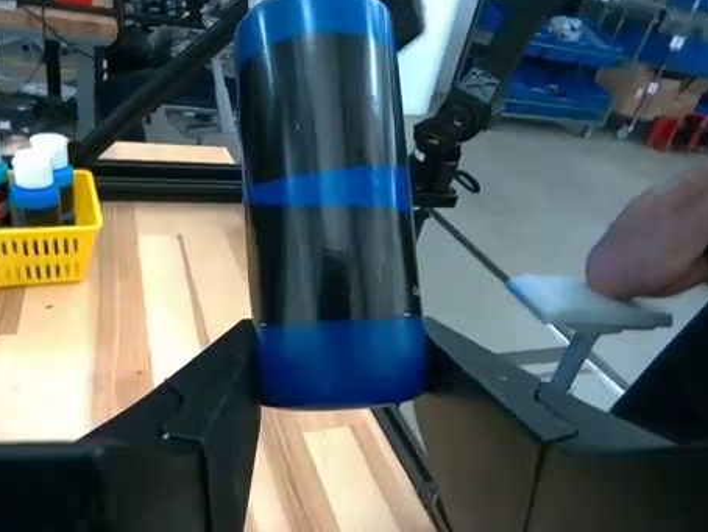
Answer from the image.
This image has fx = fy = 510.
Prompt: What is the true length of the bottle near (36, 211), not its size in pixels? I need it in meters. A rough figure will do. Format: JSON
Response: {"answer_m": 0.06}

